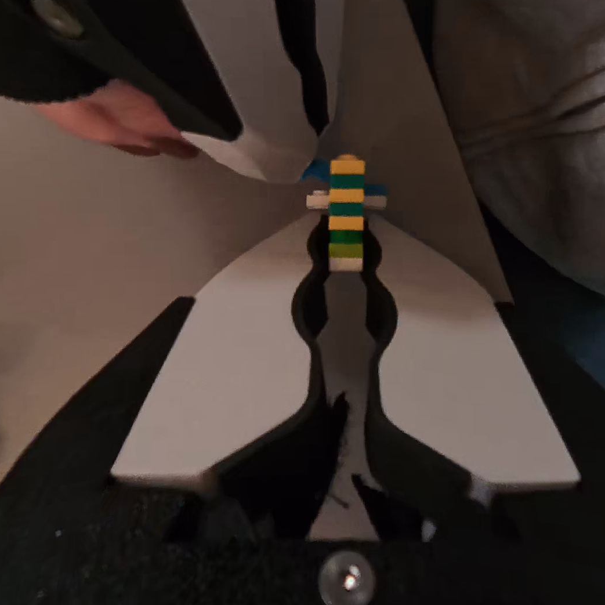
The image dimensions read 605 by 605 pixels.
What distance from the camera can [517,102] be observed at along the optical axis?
0.630 feet

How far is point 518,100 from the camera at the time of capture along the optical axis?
190 mm

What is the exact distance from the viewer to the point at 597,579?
0.054 m

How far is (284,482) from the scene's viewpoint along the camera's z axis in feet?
0.250

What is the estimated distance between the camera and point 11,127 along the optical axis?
5.95 inches

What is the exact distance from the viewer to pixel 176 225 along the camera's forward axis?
6.22 inches

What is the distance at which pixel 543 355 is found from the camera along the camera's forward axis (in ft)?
0.264

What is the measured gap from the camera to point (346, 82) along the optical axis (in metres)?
0.154

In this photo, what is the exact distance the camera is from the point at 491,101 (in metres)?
0.209
